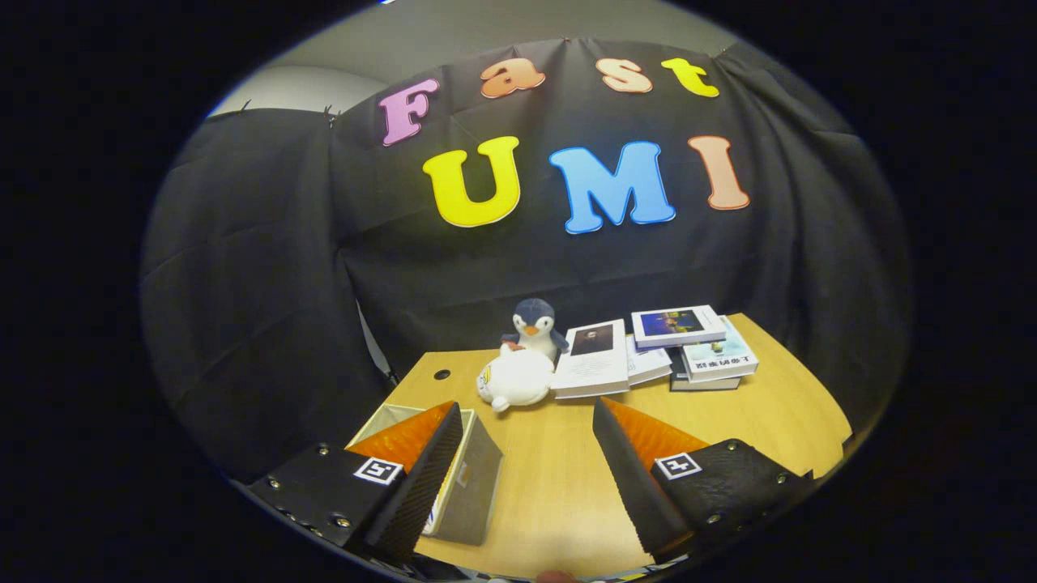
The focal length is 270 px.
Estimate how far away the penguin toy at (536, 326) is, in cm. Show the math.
Real size ≈ 14.5 cm
Edges: (513, 317), (564, 338)
Size in the image = √((564 - 513)² + (338 - 317)²) = 55 px
Distance from the camera = focal length × real size / size in the image = 270 × 14.5 / 55 = 71.2 cm
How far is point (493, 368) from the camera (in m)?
0.583
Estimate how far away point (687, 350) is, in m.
0.523
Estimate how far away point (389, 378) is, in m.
1.090
